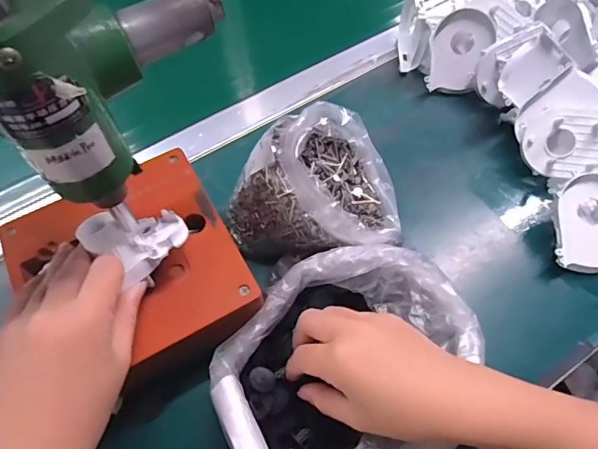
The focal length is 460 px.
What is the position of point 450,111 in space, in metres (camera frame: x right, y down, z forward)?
(0.161, -0.119, 0.485)

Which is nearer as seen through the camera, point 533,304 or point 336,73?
point 533,304

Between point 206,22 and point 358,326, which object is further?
point 358,326

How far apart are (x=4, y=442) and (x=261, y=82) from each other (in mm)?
1008

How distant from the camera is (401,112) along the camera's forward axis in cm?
48.4

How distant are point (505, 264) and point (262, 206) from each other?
217 millimetres

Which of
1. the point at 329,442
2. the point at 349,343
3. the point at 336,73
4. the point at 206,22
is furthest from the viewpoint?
the point at 336,73

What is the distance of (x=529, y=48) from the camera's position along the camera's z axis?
0.427 meters

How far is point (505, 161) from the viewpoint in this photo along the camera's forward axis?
45.6cm

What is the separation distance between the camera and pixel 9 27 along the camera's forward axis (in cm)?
16.9

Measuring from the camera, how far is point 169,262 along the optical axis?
0.336 metres

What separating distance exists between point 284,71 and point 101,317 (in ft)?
3.248

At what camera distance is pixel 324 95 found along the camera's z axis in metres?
0.497

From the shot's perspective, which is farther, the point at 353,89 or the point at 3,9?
the point at 353,89

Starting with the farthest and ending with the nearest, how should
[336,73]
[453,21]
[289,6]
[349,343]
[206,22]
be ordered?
[289,6], [336,73], [453,21], [349,343], [206,22]

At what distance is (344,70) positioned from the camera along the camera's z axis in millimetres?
511

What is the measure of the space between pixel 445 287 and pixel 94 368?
241 mm

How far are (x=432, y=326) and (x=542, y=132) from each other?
0.715ft

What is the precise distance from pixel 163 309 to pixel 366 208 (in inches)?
6.95

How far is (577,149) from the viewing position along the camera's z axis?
411 mm

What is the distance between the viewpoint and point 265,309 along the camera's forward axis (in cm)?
33.5

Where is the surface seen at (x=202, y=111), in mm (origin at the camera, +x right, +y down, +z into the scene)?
(-249, -292, 1198)

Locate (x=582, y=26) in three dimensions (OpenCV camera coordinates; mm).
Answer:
(269, -187, 430)
